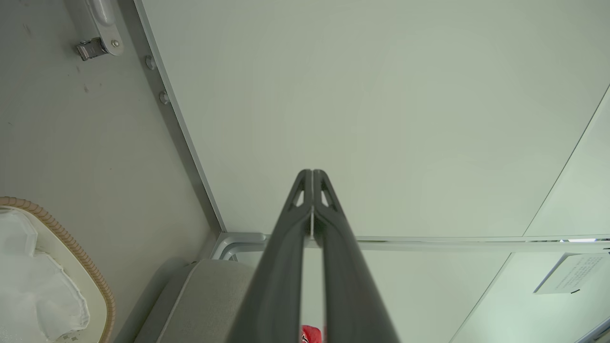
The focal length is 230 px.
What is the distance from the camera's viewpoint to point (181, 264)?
2.538ft

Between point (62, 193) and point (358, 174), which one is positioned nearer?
point (62, 193)

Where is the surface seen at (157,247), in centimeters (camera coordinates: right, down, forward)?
(-43.5, 24.8, 66.7)

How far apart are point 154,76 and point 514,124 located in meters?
0.981

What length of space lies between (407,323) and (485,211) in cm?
76.3

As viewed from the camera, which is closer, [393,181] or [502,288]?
[393,181]

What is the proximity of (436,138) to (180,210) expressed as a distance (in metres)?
0.817

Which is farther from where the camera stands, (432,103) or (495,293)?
(495,293)

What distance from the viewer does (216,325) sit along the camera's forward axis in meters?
0.542

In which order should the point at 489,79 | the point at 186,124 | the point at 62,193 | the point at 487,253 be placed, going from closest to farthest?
the point at 62,193
the point at 489,79
the point at 186,124
the point at 487,253

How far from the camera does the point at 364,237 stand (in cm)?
86.9

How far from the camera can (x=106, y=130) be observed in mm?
518

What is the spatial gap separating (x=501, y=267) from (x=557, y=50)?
0.766m

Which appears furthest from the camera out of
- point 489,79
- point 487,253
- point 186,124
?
point 487,253

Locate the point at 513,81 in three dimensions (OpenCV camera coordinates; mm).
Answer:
(475, -185, 512)

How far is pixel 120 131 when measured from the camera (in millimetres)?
558

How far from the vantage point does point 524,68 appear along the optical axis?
1.620 ft

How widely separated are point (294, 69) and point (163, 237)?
623 millimetres

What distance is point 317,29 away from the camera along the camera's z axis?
1.706 ft

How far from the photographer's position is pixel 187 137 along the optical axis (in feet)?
2.326

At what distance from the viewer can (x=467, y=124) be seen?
58.0 cm

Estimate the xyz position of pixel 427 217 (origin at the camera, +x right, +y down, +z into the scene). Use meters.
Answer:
(0.410, 0.184, 0.774)

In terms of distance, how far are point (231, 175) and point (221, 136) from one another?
0.471 feet
